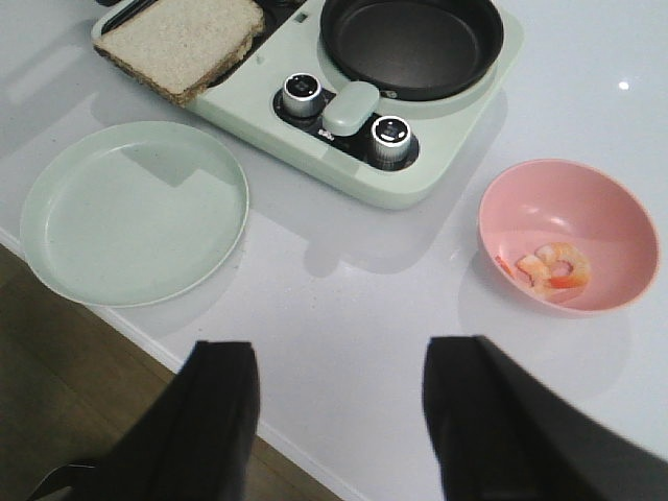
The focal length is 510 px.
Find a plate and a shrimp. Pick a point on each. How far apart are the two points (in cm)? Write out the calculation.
Plate: at (136, 213), depth: about 44.5 cm
Shrimp: at (555, 253), depth: about 42.4 cm
Difference in the image plane: about 35.4 cm
Depth difference = 44.5 - 42.4 = 2.1 cm
Distance = sqrt(difference in the image plane^2 + depth difference^2) = sqrt(35.4^2 + 2.1^2) = 35.5 cm
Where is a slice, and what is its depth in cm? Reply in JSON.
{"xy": [180, 44], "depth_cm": 45.6}
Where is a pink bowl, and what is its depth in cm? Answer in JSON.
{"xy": [541, 203], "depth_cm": 43.7}
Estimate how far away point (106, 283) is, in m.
0.411
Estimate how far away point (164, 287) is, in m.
0.410
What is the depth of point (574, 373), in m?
0.393
